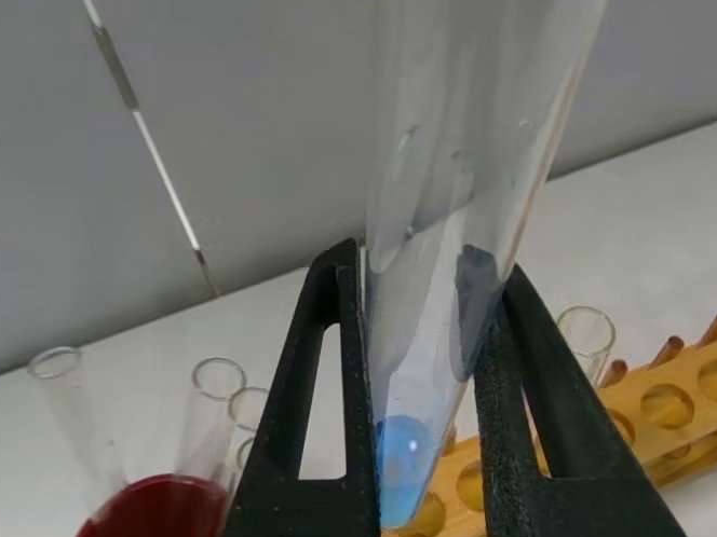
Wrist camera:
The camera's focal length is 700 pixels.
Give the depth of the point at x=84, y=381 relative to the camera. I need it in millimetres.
430 mm.
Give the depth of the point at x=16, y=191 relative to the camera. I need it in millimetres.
347 mm.
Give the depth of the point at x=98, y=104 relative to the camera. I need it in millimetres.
327 mm.
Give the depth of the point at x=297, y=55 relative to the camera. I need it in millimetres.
346 mm.
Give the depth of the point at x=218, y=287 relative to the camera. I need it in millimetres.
463 mm.
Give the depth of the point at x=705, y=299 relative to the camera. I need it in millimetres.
425 mm.
